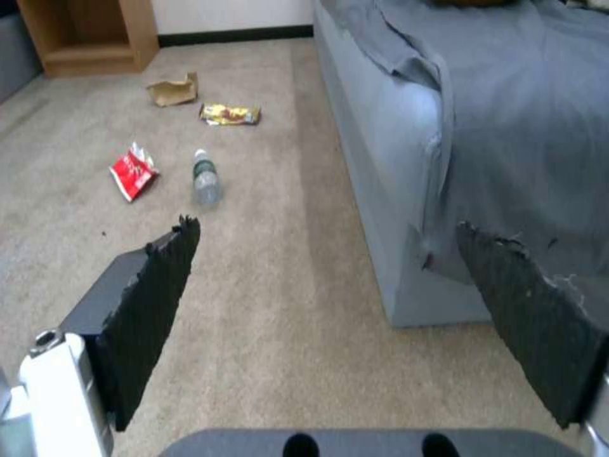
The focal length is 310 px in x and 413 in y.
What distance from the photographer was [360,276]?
59.4 cm

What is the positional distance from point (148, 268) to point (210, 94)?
121.9 centimetres

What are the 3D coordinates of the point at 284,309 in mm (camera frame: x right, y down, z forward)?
(-38, 106, 548)

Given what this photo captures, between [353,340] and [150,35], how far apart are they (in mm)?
1544

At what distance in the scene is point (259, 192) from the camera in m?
0.77

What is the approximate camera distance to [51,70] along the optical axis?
134.0cm

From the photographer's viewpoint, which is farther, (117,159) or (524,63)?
(117,159)

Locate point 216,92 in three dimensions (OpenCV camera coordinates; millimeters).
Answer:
(-346, -398, 1197)

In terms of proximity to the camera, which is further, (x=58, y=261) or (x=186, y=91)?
(x=186, y=91)

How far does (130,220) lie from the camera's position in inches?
28.02

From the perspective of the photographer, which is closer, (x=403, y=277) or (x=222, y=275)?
(x=403, y=277)

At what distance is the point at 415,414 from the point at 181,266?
0.42 metres

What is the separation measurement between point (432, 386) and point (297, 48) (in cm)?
139.7

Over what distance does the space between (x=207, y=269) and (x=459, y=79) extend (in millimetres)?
491

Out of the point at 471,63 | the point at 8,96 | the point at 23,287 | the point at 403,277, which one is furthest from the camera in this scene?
the point at 8,96

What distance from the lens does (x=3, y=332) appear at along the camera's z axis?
1.733 ft

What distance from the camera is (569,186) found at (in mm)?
326

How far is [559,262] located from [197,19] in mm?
1704

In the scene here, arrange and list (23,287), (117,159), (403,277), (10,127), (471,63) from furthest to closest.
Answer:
(10,127) → (117,159) → (23,287) → (403,277) → (471,63)

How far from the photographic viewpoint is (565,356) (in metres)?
0.08

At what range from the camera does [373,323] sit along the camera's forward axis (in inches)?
20.77

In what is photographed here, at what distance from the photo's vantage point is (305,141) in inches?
36.80

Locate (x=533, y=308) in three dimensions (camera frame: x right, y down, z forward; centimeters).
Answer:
(6.4, 1.7, 8.7)
